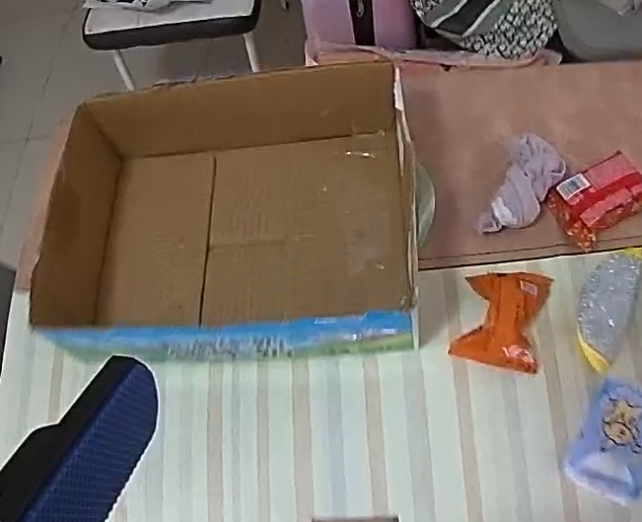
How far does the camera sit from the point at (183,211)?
64.1cm
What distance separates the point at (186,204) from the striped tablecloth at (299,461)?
29.5cm
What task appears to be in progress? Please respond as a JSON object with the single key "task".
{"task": "placing the scattered items into the open box"}
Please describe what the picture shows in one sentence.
An empty, open cardboard box rests on a striped surface beside several small packaged items, with part of a gripper visible at the lower left.
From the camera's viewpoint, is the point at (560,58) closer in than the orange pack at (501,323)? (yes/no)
no
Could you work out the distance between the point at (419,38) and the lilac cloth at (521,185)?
76.1cm
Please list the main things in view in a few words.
Cardboard box, colourful packets, crumpled pale cloth-like item, stool-like seat, bags, gripper finger.
